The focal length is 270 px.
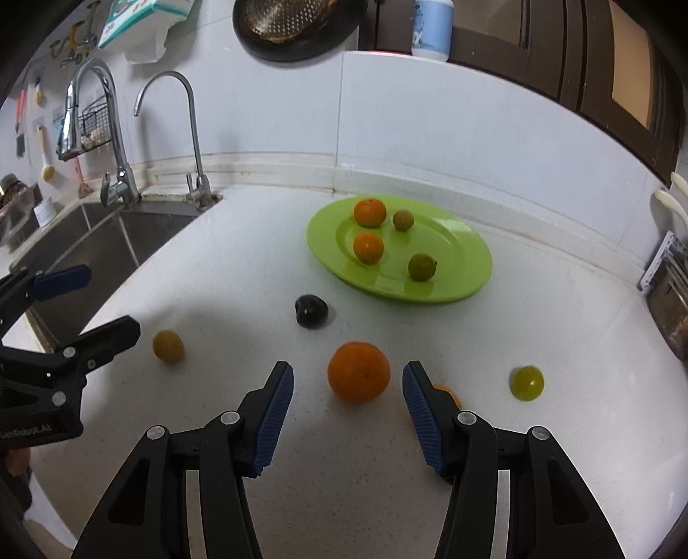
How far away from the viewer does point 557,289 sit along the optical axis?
0.281 meters

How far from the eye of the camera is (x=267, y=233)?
320 mm

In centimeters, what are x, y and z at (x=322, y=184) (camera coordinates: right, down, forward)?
(-4.3, -19.0, 42.2)

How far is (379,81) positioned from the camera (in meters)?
0.294

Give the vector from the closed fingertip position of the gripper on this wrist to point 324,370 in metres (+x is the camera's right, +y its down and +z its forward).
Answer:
(-0.018, 0.018, 0.059)

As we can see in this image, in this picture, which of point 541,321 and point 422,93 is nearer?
point 541,321

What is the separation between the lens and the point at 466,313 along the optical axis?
0.785 ft

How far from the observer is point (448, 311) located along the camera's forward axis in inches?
9.43

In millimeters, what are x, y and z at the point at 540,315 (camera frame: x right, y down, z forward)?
(219, 22, 243)

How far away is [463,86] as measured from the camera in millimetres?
264

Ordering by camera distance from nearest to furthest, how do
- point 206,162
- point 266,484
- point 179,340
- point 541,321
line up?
point 266,484
point 179,340
point 541,321
point 206,162

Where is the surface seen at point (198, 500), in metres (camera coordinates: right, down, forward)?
(-0.092, 0.127, 0.108)

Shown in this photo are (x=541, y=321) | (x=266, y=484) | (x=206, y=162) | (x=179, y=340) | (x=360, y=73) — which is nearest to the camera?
(x=266, y=484)

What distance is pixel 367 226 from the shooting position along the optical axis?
33.0 cm

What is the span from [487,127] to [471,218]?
0.155 meters

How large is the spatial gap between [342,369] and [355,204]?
0.260 m

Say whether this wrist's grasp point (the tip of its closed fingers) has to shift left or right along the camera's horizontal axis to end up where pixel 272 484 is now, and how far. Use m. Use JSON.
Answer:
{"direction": "left", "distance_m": 0.046}

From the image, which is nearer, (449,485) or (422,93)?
(449,485)

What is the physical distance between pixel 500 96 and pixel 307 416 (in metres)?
0.455

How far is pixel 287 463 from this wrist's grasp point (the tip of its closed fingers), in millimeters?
77

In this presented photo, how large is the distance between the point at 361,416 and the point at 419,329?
94mm

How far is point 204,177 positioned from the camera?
377 millimetres

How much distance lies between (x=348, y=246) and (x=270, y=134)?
0.281m

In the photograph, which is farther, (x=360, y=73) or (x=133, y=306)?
(x=360, y=73)

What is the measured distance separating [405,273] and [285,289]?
0.122m

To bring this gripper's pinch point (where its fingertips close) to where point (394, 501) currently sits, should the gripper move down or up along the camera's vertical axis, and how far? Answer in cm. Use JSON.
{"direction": "down", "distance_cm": 8.6}

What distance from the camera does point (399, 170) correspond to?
0.386 meters
